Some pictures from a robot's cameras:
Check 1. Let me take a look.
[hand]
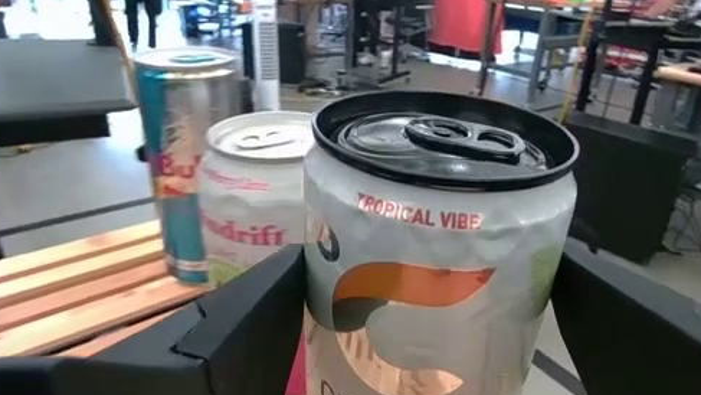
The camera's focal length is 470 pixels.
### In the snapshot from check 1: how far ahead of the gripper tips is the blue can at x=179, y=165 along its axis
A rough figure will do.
About 14 centimetres.

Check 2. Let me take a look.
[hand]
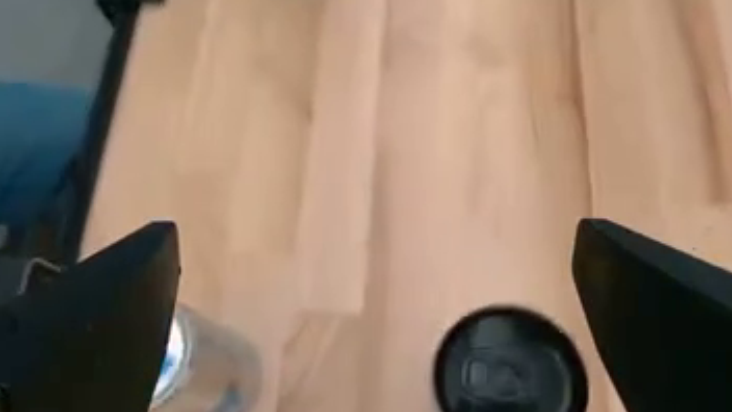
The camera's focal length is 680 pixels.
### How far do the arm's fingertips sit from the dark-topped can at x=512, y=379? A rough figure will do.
About 16 centimetres.

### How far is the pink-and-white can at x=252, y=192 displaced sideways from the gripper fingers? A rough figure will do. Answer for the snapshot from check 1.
Left 6 centimetres.

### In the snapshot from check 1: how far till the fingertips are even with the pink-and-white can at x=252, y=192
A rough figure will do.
About 6 centimetres.

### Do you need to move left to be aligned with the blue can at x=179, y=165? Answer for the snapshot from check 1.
Yes.

